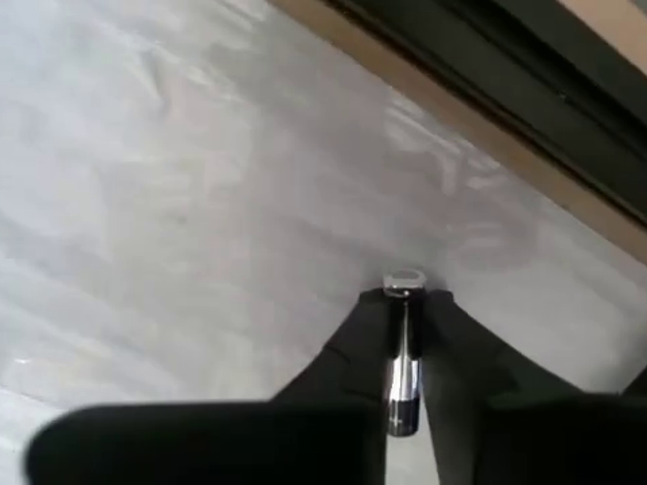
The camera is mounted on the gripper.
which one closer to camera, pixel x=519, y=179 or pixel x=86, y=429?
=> pixel x=86, y=429
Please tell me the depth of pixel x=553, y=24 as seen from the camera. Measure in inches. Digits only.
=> 3.1
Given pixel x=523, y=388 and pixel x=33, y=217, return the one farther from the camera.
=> pixel x=33, y=217
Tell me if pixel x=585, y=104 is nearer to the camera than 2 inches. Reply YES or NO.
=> NO
